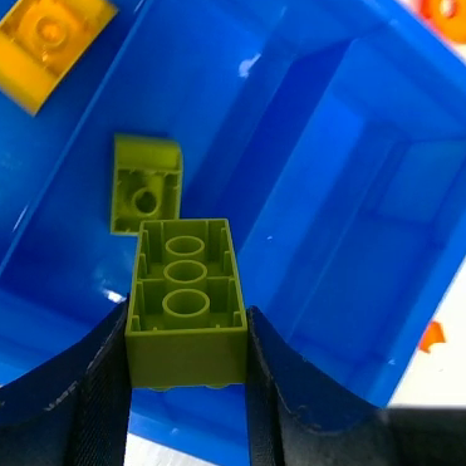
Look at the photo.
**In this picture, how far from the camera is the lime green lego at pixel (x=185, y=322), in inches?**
Depth: 5.2 inches.

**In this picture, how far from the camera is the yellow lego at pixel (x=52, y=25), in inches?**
Depth: 8.2 inches.

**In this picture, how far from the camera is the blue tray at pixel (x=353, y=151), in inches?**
Depth: 11.4 inches.

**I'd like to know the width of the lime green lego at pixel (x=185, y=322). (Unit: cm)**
Probably around 3.2 centimeters.

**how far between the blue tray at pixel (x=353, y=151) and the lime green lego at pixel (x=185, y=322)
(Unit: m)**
Just about 0.199 meters.

